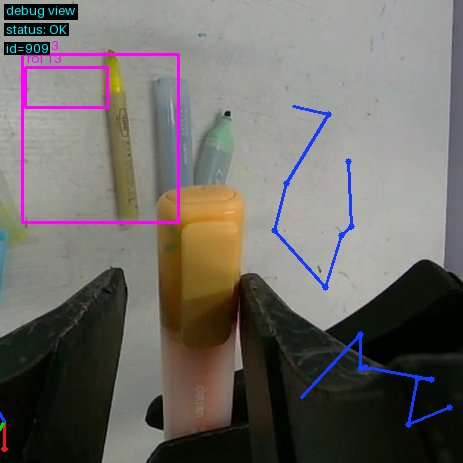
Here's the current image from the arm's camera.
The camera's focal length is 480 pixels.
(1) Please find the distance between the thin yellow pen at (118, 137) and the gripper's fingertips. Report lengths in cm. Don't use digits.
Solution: sixteen centimetres
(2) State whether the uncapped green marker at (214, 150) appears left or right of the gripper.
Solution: right
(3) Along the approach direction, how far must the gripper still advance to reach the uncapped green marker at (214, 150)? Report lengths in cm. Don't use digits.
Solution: seventeen centimetres
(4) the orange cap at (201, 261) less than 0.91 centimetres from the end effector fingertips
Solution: no
